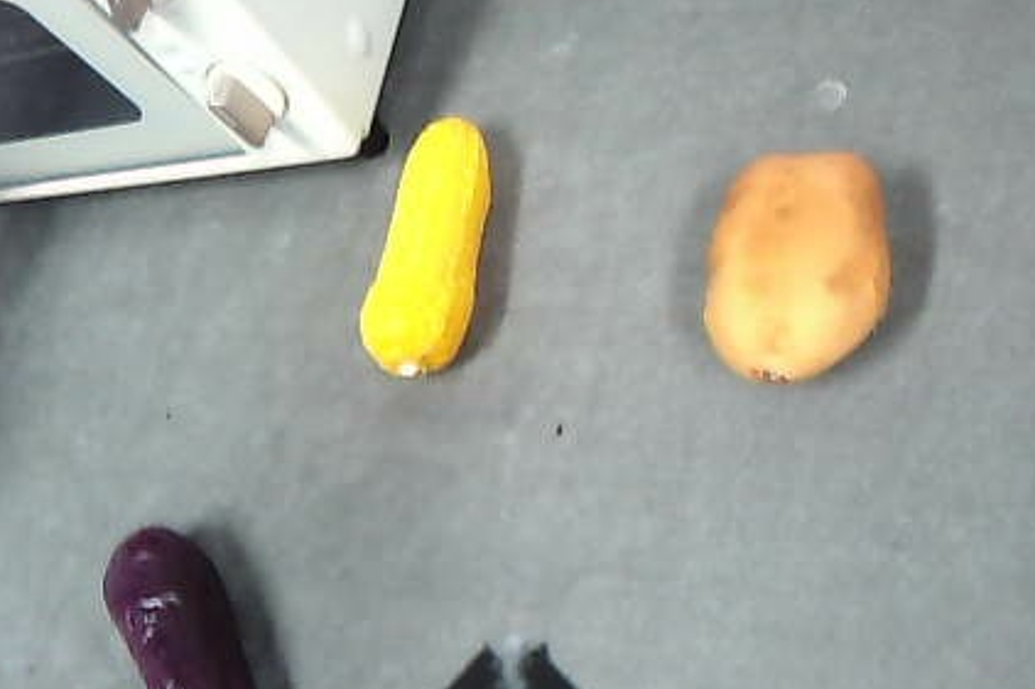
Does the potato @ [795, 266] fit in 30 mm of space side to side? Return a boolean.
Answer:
false
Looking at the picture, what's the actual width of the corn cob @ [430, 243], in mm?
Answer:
42 mm
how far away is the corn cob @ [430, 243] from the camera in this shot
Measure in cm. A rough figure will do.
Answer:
48 cm
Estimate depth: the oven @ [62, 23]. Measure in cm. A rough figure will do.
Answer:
48 cm
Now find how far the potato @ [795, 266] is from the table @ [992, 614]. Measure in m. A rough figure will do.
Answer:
0.13 m
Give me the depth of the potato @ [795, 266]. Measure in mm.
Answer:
378 mm
